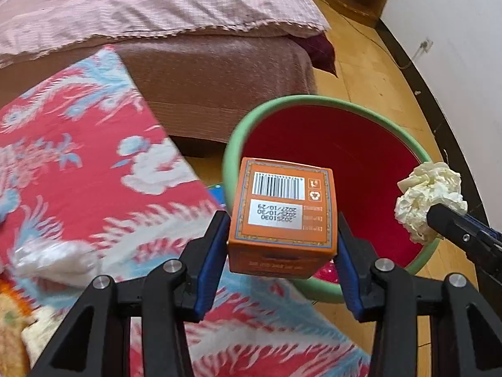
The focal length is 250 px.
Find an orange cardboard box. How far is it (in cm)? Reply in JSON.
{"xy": [284, 226], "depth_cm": 9.6}
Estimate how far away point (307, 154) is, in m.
0.372
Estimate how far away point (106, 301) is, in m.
0.053
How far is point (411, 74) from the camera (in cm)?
146.1
